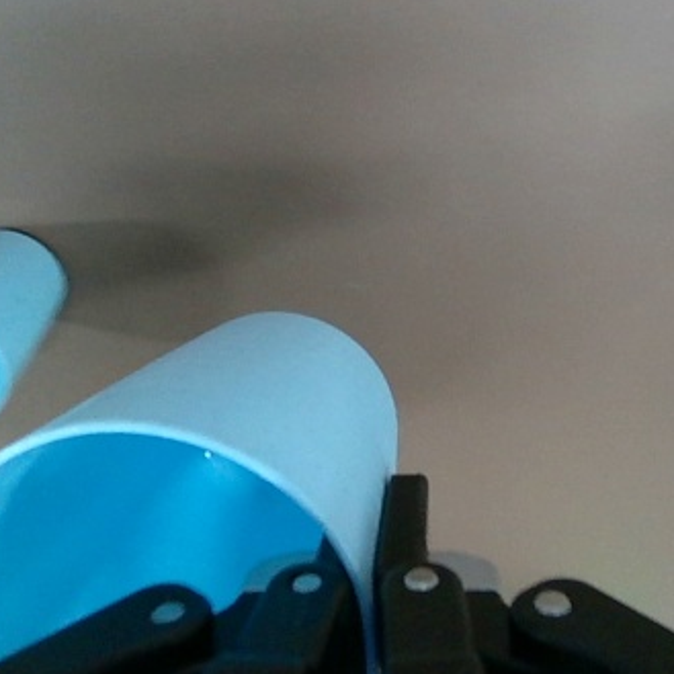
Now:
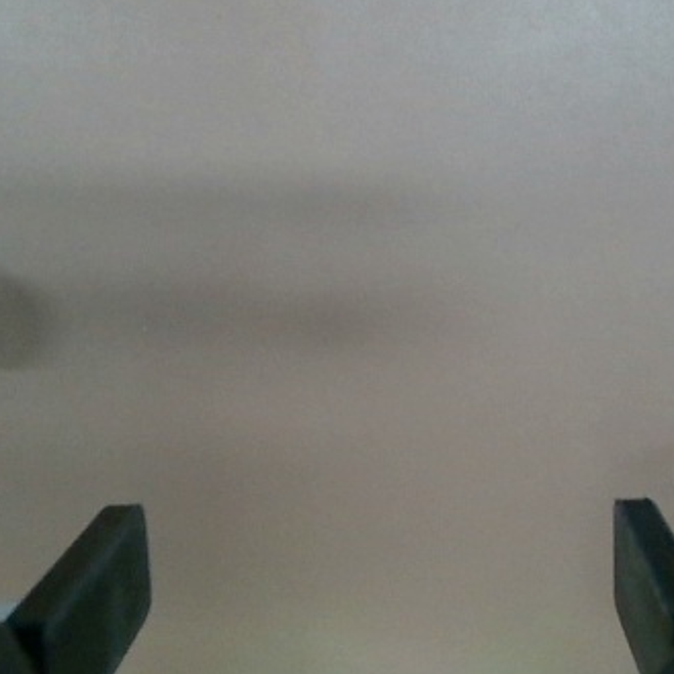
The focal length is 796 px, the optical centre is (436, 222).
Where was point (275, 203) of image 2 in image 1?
[532, 74]
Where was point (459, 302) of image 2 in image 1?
out of view
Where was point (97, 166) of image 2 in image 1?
[235, 61]
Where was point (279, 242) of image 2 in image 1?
[544, 134]
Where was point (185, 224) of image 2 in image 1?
[391, 128]
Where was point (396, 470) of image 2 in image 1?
out of view
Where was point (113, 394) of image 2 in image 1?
hidden
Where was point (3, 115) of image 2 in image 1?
[68, 4]
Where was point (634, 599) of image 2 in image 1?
on the gripper
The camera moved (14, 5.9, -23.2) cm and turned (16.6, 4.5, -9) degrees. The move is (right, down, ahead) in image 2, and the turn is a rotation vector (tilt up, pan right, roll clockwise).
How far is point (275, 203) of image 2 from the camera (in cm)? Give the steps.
Same point in image 1: (532, 74)
Lens distortion: small
Corrected for the turn = (532, 74) rotated by (-16.6, -4.5, 9) degrees = (472, 318)
Disparity in x = 472 - 275 = 197 px
Pixels from centre = 472 - 436 = 36 px
Depth = (focal length * move right - pixels from centre * move ahead) / disparity = (796 * 14 - 36 * (-23.2)) / 197 = (11144 - (-835.2)) / 197 = 11979.2 / 197 = 60.8 cm
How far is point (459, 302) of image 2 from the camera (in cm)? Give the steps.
Same point in image 1: out of view, so can't triangulate
Estimated depth ~ 61.9 cm
